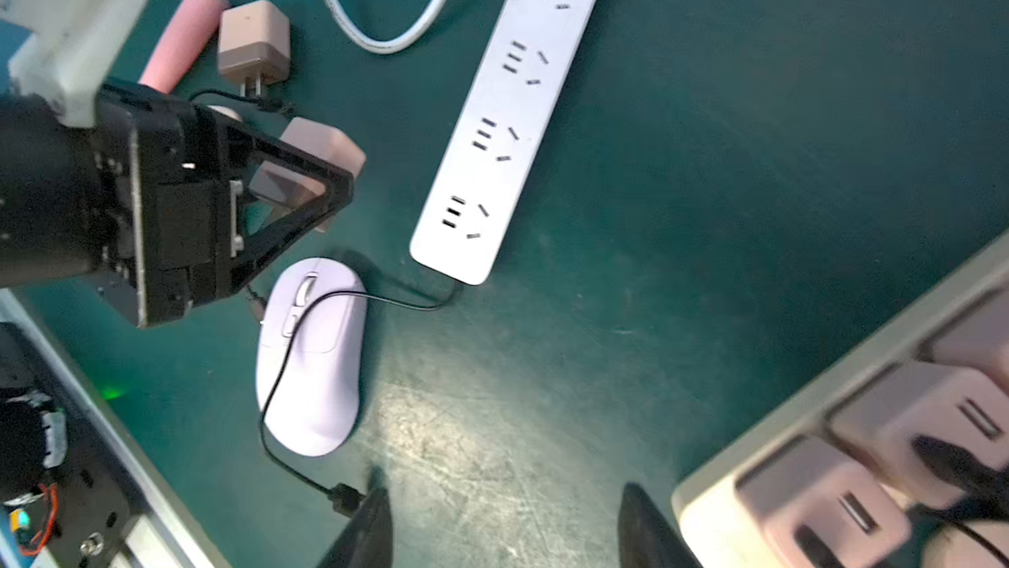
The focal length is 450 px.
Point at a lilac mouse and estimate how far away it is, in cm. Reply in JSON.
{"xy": [308, 366], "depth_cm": 25.6}
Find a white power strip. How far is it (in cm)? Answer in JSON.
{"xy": [520, 73], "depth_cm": 24.7}
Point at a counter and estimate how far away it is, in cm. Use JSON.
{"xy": [760, 164], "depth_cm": 23.7}
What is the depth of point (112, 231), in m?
0.140
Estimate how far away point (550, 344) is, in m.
0.254
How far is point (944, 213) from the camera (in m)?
0.213
